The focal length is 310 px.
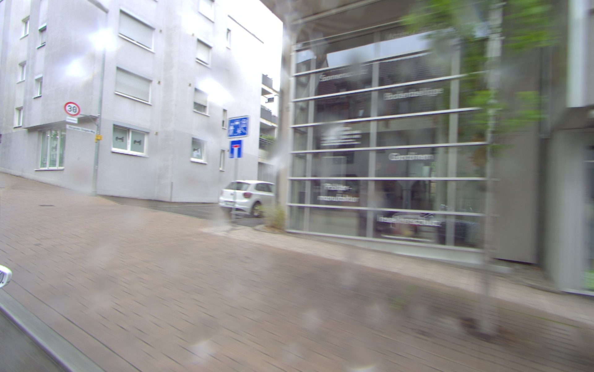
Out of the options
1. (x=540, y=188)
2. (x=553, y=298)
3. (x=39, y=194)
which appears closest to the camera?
(x=553, y=298)

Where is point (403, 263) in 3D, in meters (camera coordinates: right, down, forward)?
(2.17, 1.37, 6.31)

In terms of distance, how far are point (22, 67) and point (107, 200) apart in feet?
45.4

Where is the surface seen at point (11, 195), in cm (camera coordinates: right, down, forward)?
(-1047, 4, 1116)

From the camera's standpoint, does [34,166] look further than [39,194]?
Yes

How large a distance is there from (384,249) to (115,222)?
7064 mm

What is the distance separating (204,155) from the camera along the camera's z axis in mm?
18146

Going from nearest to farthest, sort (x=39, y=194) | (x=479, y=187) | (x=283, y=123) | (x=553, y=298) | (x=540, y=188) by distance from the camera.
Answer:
1. (x=553, y=298)
2. (x=540, y=188)
3. (x=479, y=187)
4. (x=283, y=123)
5. (x=39, y=194)

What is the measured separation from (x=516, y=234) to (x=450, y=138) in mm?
2472

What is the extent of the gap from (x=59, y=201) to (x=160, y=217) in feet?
14.9

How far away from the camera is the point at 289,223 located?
867 centimetres

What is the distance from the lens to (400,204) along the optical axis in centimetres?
1050

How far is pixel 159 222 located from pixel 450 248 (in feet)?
25.4

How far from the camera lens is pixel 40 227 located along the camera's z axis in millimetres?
6678

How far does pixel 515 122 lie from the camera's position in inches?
130

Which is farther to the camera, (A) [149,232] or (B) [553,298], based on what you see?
(A) [149,232]

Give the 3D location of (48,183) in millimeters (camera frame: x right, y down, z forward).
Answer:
(-13544, -561, 16522)

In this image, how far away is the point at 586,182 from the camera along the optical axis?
5.23 m

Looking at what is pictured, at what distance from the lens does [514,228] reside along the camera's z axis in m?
6.74

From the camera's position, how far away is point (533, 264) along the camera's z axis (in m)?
6.57

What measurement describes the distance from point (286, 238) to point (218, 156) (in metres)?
12.3

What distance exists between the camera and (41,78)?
55.6ft

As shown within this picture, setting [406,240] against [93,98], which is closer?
[406,240]
